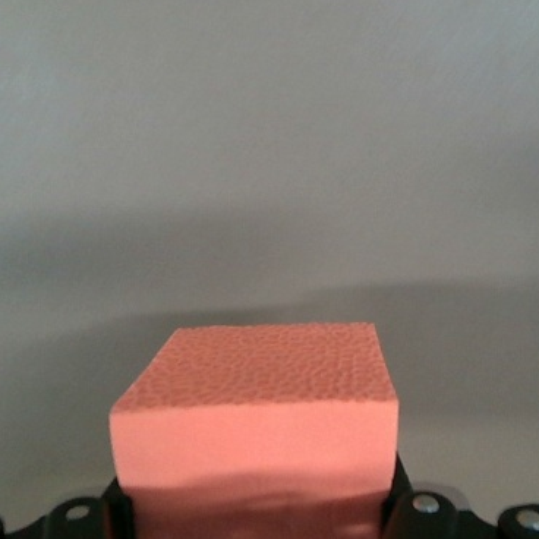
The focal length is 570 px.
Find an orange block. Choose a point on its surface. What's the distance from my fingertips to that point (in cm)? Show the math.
Where the fingertips would meet: pixel (269, 448), depth ≈ 16.4 cm
Orange block: pixel (255, 431), depth ≈ 11.8 cm
Ahead = object depth − fingertip depth = 11.8 − 16.4 = -4.6 cm
Right of the fingertips ≈ 0.0 cm
Down from the fingertips ≈ -2.0 cm
Total distance = √(ahead² + right² + down²) = √((-4.6)² + 0.0² + (-2.0)²) = 5.0 cm
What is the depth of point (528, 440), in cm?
25.5
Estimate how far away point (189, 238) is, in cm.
23.8
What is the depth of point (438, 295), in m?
0.24
